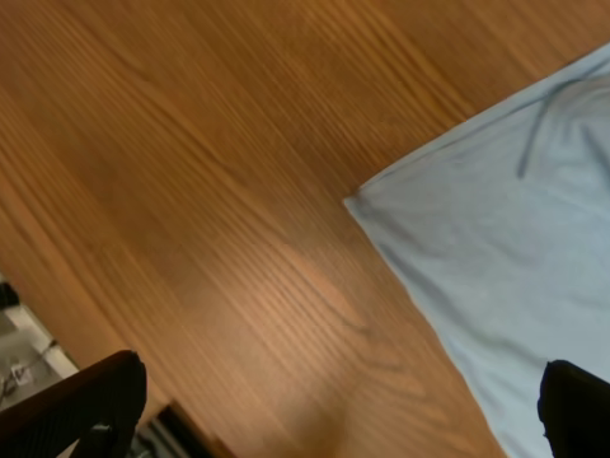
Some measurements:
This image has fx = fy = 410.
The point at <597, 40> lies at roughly 23.8 cm from the camera.
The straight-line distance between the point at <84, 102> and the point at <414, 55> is 28.2 cm.
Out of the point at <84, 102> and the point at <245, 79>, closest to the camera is the point at <245, 79>.
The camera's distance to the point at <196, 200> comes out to 35.2 cm.
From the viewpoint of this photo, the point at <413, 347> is 31.0 cm away.
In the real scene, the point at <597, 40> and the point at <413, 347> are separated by 24.2 cm, point to point.
